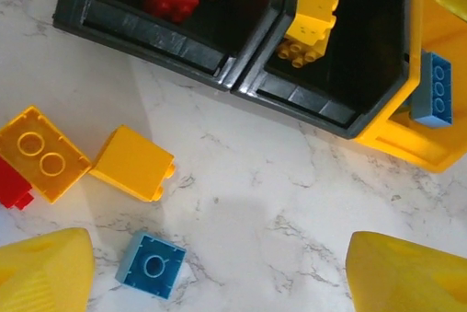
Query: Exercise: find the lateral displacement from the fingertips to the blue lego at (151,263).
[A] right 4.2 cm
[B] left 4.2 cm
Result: [B] left 4.2 cm
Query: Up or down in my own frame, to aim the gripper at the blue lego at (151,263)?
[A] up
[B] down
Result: [B] down
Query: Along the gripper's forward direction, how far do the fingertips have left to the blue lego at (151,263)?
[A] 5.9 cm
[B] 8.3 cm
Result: [B] 8.3 cm
